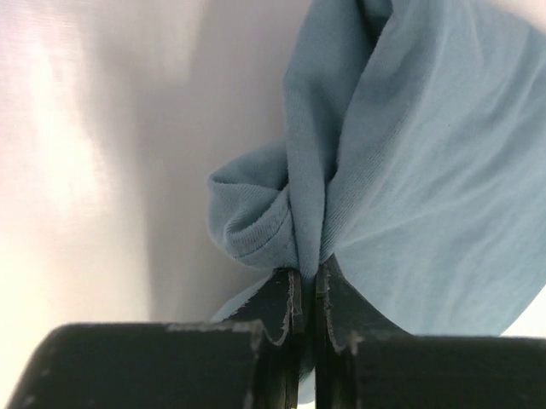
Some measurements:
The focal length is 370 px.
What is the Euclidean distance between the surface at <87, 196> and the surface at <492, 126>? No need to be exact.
0.20 meters.
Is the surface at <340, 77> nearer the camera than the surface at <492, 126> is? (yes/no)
Yes.
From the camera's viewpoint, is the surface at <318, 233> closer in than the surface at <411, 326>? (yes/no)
Yes.
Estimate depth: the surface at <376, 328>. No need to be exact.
0.07 meters.
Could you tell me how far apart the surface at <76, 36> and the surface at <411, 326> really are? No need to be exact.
0.24 meters.
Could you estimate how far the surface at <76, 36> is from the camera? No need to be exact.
0.13 meters.
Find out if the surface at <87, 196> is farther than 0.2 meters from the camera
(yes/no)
No.
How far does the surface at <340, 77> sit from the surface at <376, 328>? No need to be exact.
0.10 meters.
